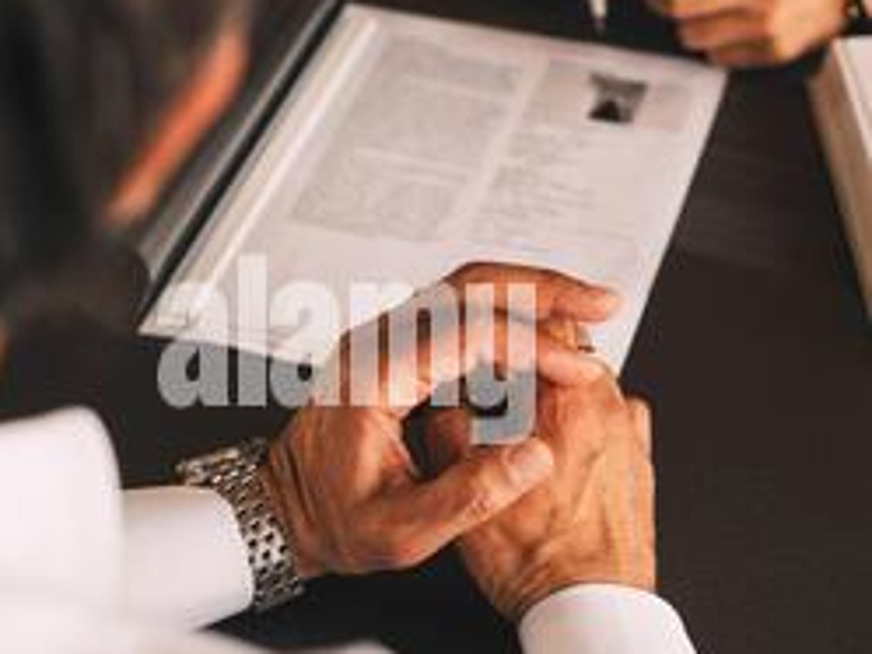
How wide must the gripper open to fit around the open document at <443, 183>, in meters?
0.21 m

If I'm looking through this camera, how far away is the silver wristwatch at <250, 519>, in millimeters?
1186 mm

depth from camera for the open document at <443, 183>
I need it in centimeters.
135 cm

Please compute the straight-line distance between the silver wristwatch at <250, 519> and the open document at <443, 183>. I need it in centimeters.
25 cm

